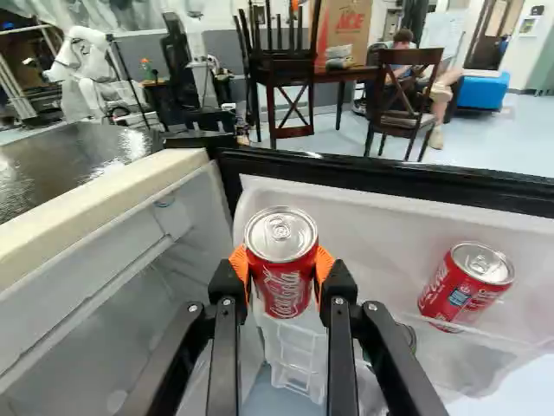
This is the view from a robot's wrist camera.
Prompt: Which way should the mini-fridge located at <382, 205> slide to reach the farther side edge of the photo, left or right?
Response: left

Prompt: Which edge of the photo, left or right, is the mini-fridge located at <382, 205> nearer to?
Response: right

